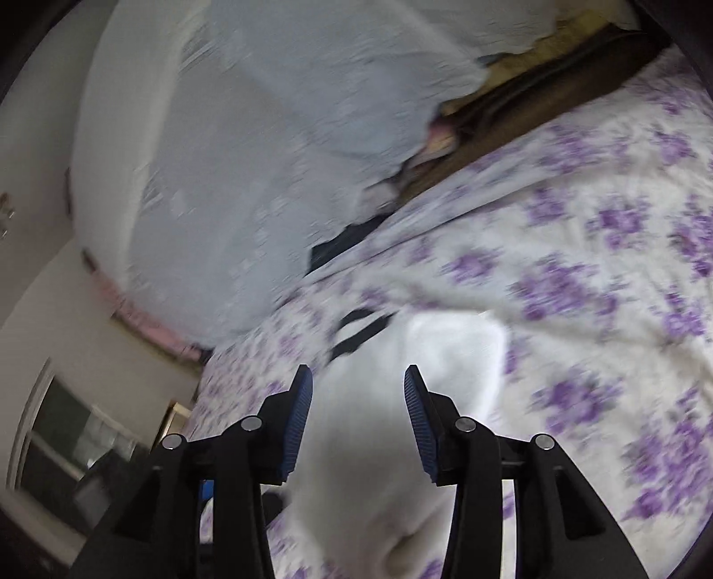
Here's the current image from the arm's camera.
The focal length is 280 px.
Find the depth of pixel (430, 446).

0.076 m

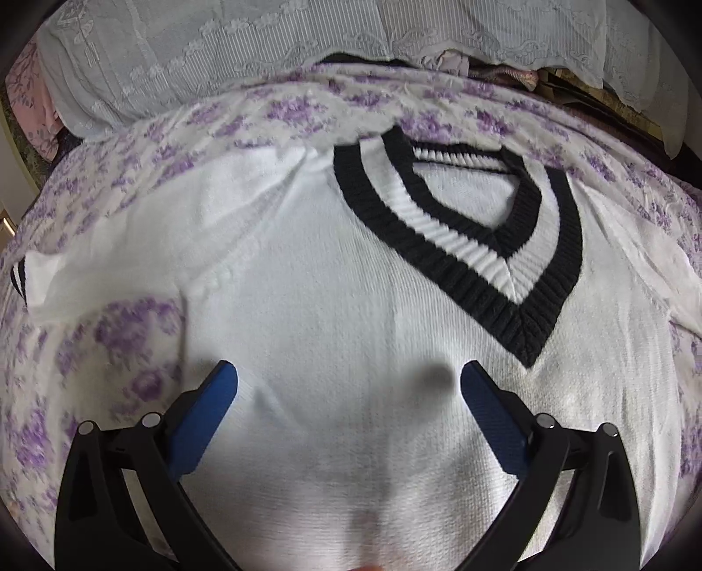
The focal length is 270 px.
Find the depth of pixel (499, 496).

0.076 m

